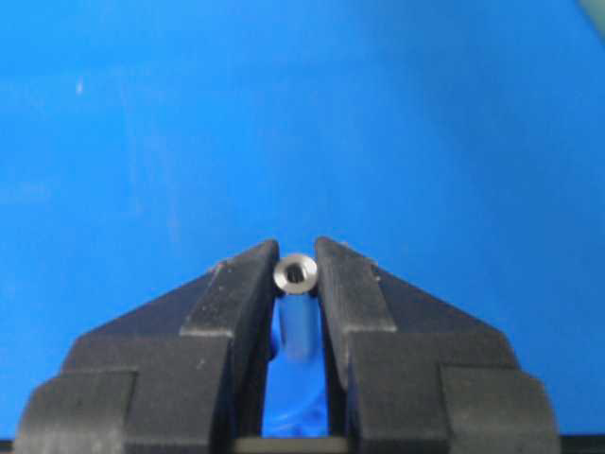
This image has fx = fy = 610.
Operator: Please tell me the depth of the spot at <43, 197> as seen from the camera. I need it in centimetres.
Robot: 25.6 centimeters.
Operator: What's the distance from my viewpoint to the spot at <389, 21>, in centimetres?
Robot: 32.7 centimeters.
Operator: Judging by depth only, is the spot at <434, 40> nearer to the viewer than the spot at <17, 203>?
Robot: No.
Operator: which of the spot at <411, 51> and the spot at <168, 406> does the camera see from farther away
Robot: The spot at <411, 51>.
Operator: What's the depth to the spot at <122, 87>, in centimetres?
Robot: 28.7 centimeters.
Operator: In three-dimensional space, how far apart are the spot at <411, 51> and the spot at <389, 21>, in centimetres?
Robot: 2.3 centimeters.
